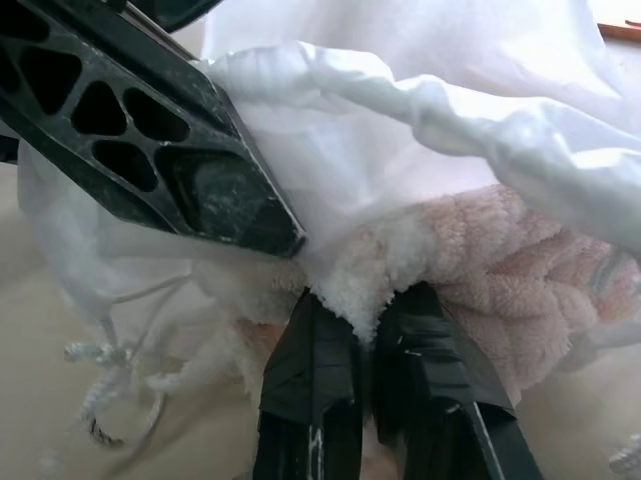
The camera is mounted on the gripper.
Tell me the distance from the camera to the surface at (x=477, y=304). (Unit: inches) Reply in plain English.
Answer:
The camera sees the surface at (x=477, y=304) at a depth of 3.2 inches.
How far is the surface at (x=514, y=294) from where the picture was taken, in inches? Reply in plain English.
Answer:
Along the camera's viewing axis, the surface at (x=514, y=294) is 3.2 inches out.
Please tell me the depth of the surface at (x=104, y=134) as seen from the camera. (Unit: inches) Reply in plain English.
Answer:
The distance from the camera to the surface at (x=104, y=134) comes out to 2.7 inches.
